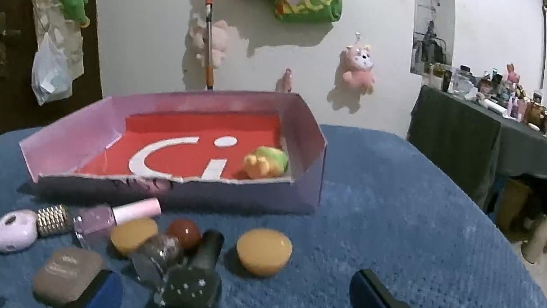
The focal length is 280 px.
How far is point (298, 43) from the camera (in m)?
1.22
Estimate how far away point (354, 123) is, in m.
1.39
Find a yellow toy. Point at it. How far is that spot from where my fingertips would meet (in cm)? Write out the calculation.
Where the fingertips would meet: at (237, 268), depth ≈ 12.9 cm
Yellow toy: at (268, 161), depth ≈ 26.4 cm
Ahead = object depth - fingertip depth = 26.4 - 12.9 = 13.5 cm
Right of the fingertips ≈ 3.1 cm
Down from the fingertips ≈ -6.6 cm
Total distance = √(ahead² + right² + down²) = √(13.5² + 3.1² + (-6.6)²) = 15.3 cm
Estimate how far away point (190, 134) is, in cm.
41.9
